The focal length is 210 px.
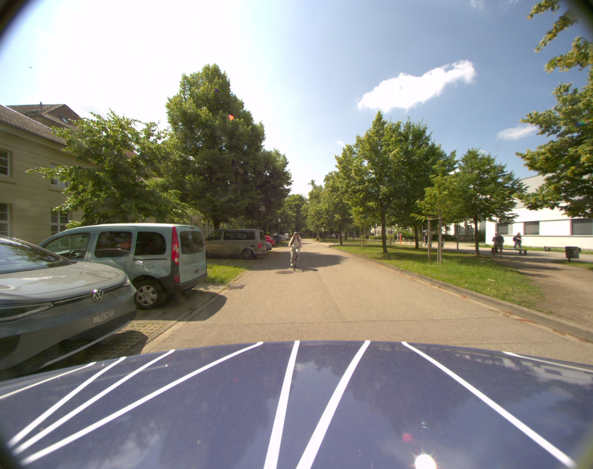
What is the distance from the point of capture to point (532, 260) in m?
13.0

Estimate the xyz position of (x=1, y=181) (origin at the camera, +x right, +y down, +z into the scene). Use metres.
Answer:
(-16.99, -3.14, 11.95)

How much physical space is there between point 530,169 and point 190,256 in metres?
13.6

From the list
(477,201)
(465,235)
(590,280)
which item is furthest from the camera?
(465,235)

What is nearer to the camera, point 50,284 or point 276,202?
point 50,284

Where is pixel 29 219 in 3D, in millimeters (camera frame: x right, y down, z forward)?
(-17015, -1109, 13229)

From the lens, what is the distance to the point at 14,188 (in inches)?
491

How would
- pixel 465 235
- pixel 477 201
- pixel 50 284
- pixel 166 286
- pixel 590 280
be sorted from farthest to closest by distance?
pixel 465 235 > pixel 477 201 > pixel 590 280 > pixel 166 286 > pixel 50 284

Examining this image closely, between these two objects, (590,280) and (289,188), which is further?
(289,188)

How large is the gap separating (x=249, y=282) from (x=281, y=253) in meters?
12.0

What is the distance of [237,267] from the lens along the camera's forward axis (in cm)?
1024

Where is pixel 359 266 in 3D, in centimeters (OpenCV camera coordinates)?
(310, 151, 1045)

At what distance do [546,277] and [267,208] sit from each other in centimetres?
1559

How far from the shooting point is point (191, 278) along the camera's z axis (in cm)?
494

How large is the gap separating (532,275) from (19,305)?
12.8m

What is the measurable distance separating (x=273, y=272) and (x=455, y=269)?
283 inches

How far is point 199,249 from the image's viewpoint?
5.39m

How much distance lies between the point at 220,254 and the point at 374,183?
33.6 ft

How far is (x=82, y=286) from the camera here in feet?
9.21

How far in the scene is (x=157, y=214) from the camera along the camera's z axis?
9283mm

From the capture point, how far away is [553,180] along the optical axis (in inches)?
325

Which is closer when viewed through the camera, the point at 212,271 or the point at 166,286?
the point at 166,286

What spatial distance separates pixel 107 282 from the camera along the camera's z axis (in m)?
3.13
